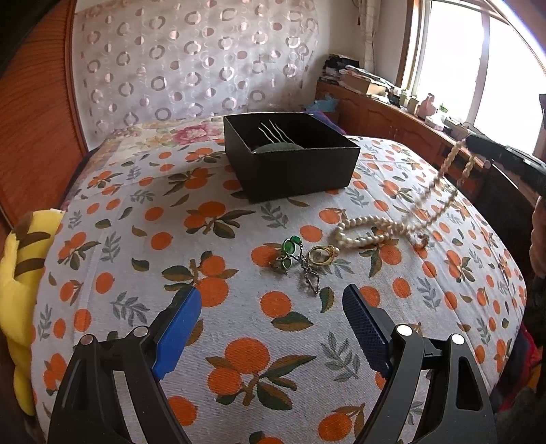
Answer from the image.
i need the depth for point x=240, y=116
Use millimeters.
250

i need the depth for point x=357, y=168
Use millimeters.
289

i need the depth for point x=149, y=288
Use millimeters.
138

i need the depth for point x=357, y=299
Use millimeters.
93

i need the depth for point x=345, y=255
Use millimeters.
176

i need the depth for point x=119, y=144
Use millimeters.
831

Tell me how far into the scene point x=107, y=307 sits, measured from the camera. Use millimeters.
119

